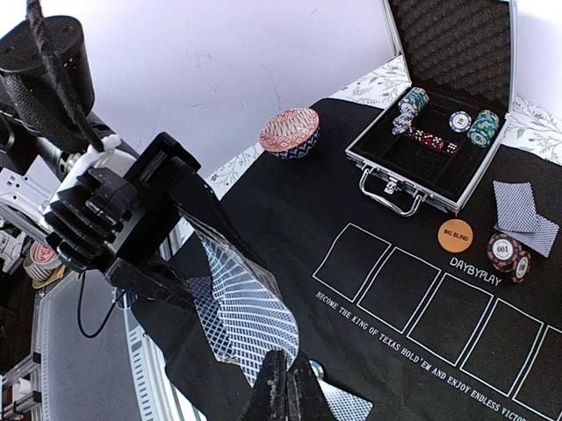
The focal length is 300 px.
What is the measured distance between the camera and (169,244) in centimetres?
56.4

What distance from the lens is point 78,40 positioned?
0.122 m

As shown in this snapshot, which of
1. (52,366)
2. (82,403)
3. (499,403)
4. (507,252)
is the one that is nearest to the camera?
(499,403)

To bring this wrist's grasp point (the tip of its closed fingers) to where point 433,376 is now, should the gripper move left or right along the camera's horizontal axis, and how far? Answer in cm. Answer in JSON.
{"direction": "right", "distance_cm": 16.6}

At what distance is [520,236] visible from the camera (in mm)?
299

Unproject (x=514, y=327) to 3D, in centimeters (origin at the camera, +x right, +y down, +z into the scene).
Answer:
(26.6, 13.6, 25.3)

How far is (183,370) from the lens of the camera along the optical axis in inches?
14.56

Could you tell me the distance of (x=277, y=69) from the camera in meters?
0.615

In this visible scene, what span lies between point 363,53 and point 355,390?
0.709 meters

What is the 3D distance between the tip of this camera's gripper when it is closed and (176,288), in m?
0.103

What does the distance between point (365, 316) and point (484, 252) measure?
17.4cm

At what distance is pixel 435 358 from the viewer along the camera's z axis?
279 millimetres

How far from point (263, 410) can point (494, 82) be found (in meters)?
0.508

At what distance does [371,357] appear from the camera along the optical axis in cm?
31.1

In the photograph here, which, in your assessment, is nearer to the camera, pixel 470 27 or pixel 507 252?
pixel 507 252

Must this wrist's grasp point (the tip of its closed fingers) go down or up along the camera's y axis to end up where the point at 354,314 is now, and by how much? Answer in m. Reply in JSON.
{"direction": "down", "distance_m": 0.079}

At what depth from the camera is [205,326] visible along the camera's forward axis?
0.150 m

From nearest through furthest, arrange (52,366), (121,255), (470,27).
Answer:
(121,255) < (470,27) < (52,366)

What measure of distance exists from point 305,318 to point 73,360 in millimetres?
546

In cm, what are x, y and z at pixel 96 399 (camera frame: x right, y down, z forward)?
(-35.7, 36.5, 41.5)

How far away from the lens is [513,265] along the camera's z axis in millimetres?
269

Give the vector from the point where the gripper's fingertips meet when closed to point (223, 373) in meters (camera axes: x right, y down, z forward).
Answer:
(-0.082, 0.173, 0.270)

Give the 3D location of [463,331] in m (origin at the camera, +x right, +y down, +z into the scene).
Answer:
(0.207, 0.140, 0.281)

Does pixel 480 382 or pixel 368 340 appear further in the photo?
pixel 368 340

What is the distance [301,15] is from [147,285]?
615mm

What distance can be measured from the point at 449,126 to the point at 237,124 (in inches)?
17.55

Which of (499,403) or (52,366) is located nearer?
(499,403)
